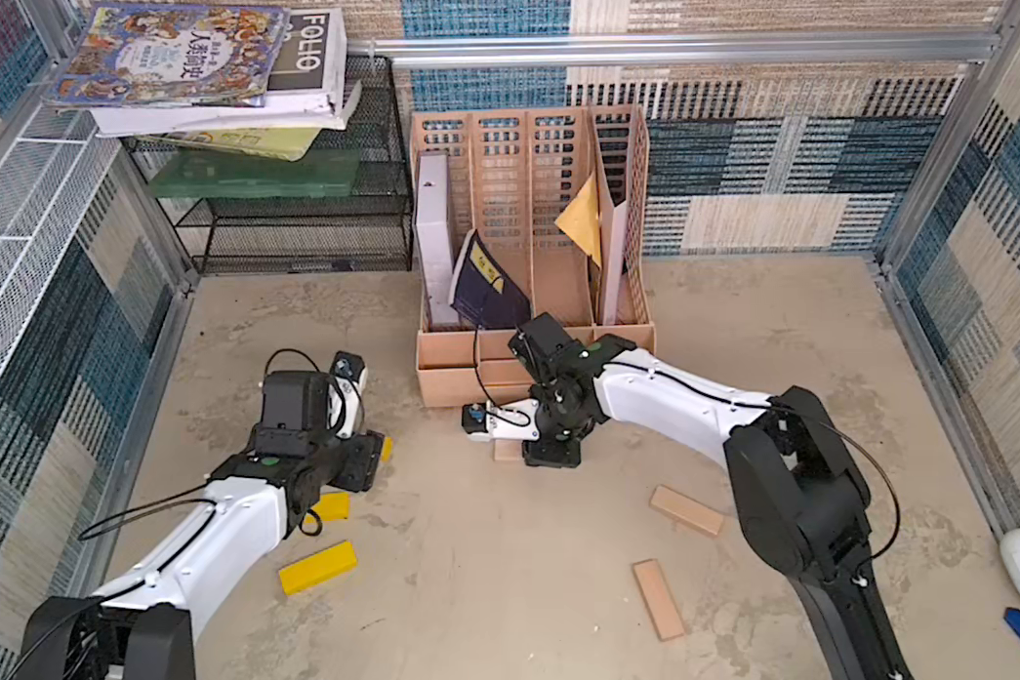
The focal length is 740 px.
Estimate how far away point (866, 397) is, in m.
1.063
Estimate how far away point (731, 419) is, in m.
0.610
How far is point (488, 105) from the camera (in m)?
1.044
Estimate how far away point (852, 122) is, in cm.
107.9
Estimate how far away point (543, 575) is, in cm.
89.6
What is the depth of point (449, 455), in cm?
101.0
